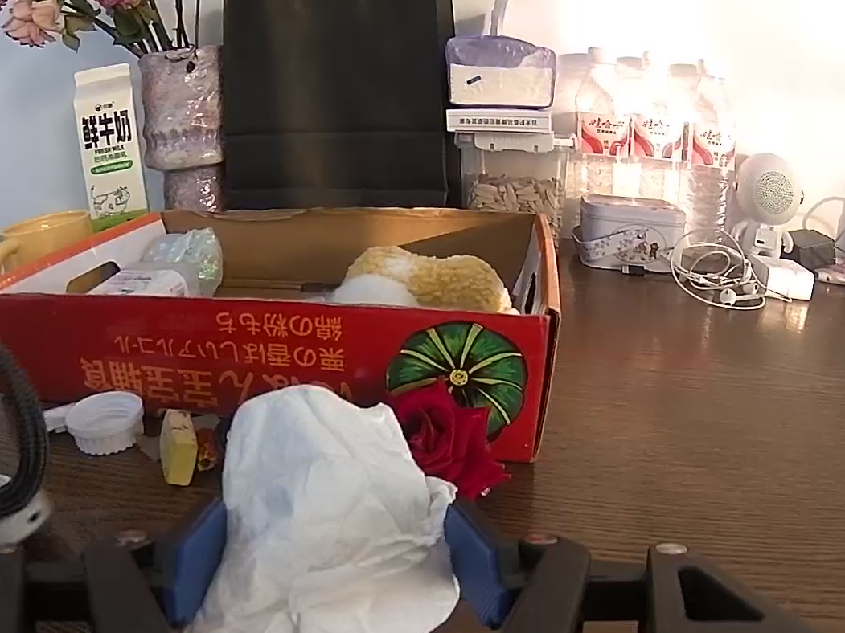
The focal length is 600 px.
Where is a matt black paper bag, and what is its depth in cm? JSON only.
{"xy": [333, 49], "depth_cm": 56.1}
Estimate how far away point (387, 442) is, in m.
0.163
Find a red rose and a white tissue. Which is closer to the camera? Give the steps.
Red rose: pixel (445, 434), depth ≈ 21.9 cm
White tissue: pixel (333, 575), depth ≈ 12.3 cm
Comparison: 12.3 < 21.9
Closer: white tissue
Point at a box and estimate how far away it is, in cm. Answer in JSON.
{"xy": [194, 353], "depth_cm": 27.7}
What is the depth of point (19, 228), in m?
0.526
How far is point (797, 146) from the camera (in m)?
0.504
